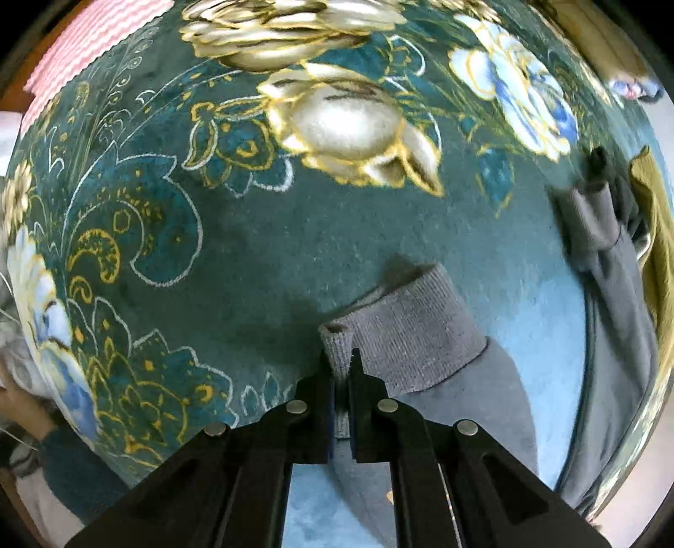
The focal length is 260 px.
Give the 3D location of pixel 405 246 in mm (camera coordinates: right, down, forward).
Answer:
(35, -21, 129)

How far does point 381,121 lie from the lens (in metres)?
0.127

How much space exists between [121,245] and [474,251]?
8.06 inches

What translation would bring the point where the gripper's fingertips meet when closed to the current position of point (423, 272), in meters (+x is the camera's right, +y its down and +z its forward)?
(0.046, -0.043, 0.000)

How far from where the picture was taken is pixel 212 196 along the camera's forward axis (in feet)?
0.387

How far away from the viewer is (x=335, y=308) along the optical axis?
0.127 meters

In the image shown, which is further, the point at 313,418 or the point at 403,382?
the point at 403,382

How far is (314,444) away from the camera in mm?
67

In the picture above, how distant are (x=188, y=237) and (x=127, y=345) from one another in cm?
7.6

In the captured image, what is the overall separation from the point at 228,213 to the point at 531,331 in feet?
0.664

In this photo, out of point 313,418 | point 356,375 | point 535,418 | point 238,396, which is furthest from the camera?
point 535,418

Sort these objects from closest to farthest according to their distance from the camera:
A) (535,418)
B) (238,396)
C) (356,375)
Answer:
1. (356,375)
2. (238,396)
3. (535,418)

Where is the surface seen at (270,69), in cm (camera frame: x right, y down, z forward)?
(-4.1, -13.5, 11.5)

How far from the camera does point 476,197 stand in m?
0.133

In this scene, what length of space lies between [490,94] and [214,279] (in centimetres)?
23.4

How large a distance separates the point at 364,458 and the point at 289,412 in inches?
1.09

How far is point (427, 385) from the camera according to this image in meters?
0.128

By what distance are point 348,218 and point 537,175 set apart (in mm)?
154

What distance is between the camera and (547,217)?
0.139m

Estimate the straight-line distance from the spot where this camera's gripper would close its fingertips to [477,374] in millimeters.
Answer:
86

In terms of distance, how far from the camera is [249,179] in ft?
0.394

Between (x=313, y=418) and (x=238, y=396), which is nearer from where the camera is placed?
(x=313, y=418)

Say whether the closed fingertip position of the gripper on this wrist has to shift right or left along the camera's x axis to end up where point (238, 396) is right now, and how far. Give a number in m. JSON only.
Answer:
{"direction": "left", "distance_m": 0.051}

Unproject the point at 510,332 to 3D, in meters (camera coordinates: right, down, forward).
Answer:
(0.113, 0.029, 0.139)

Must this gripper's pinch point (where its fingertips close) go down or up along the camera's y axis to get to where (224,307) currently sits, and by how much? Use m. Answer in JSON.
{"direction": "up", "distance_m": 0.025}

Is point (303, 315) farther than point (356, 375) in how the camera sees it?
Yes

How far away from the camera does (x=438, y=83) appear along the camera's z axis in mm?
129
